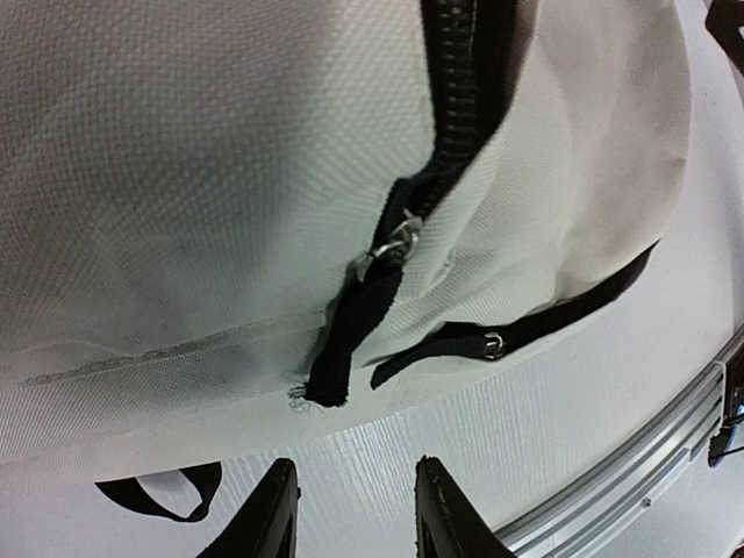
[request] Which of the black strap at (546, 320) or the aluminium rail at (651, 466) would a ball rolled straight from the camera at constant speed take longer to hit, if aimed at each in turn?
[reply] the aluminium rail
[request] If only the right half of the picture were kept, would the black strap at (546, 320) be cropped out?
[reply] no
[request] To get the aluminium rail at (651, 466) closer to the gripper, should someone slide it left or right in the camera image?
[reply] left
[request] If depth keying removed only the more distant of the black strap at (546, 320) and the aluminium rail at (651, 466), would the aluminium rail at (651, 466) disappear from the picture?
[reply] yes
